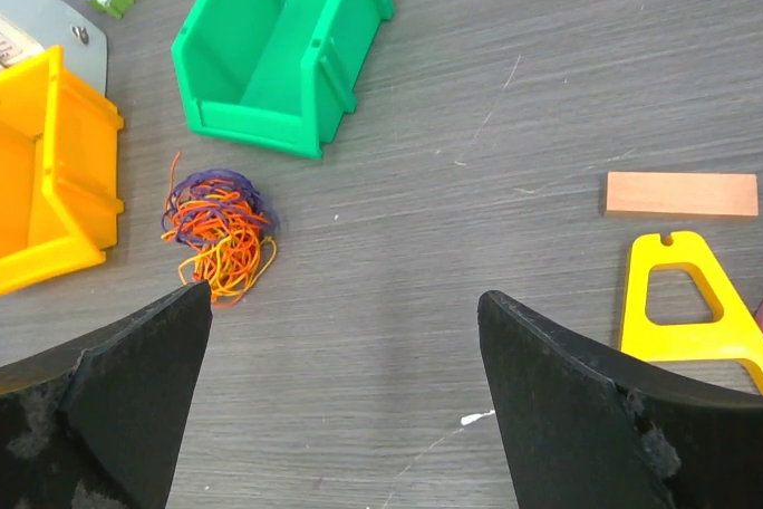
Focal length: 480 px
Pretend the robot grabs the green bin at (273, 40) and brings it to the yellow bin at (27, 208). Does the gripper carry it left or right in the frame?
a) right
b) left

b

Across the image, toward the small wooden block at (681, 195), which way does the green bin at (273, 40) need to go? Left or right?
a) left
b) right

b

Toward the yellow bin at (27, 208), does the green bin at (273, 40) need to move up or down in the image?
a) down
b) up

a

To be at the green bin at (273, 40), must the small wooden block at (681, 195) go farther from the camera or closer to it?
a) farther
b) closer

a

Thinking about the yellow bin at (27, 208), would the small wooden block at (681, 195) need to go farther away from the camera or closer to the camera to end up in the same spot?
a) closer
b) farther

b

